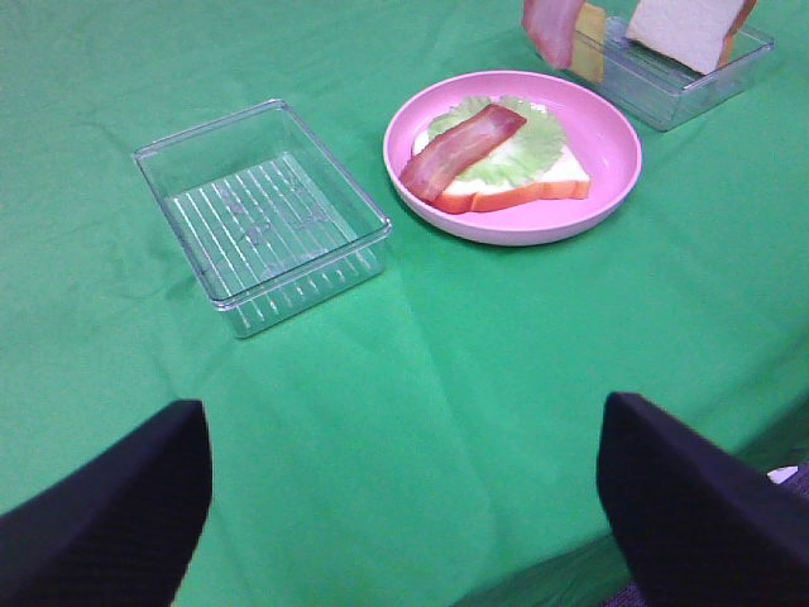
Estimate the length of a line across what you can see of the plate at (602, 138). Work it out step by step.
Physical size: about 20.8 cm
Opposite edges: (384, 158), (641, 158)
Size in pixels = 641 - 384 = 257 px
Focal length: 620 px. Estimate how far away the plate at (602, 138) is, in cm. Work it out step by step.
Distance = focal length * physical size / size in pixels = 620 * 20.8 / 257 = 50.2 cm
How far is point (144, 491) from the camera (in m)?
0.093
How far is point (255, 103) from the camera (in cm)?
62.3
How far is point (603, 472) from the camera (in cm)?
11.9
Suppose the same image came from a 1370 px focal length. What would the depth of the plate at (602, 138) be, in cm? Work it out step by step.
Distance = focal length * physical size / size in pixels = 1370 * 20.8 / 257 = 110.9 cm
